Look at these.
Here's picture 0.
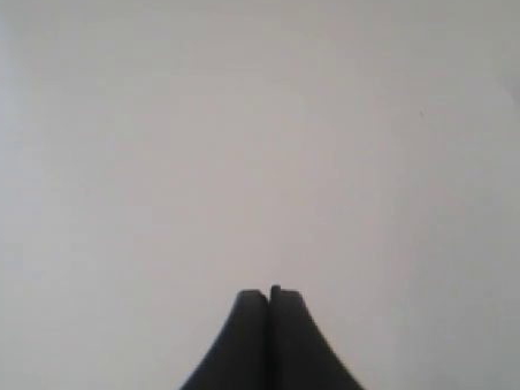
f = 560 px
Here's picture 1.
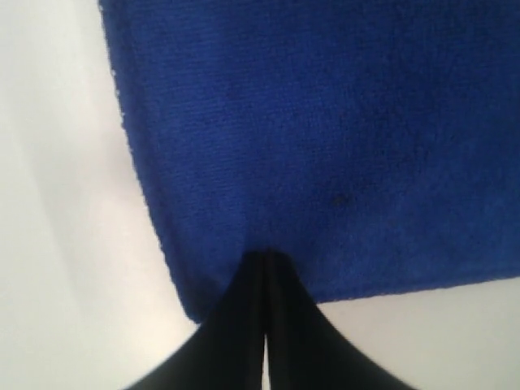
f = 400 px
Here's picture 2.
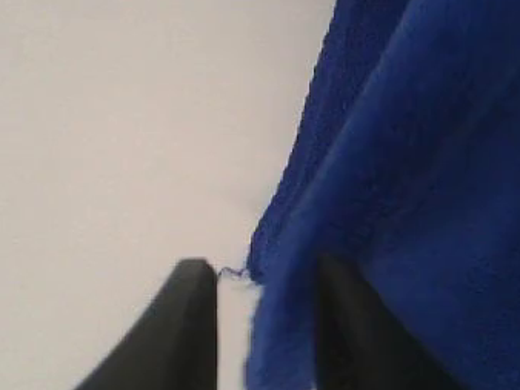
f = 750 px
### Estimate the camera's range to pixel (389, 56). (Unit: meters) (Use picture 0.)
~0.504 m

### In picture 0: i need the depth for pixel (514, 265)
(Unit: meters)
~0.344 m

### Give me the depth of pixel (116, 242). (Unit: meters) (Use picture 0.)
~0.367 m

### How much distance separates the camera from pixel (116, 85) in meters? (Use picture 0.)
~0.491 m

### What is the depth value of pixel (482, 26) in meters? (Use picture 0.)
~0.535 m

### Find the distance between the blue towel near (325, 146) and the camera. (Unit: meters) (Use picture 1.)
~0.108 m

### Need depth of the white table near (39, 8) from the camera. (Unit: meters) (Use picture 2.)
~0.316 m

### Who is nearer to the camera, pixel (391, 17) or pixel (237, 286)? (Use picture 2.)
Pixel (391, 17)

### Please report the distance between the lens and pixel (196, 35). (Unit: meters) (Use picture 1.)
~0.097 m

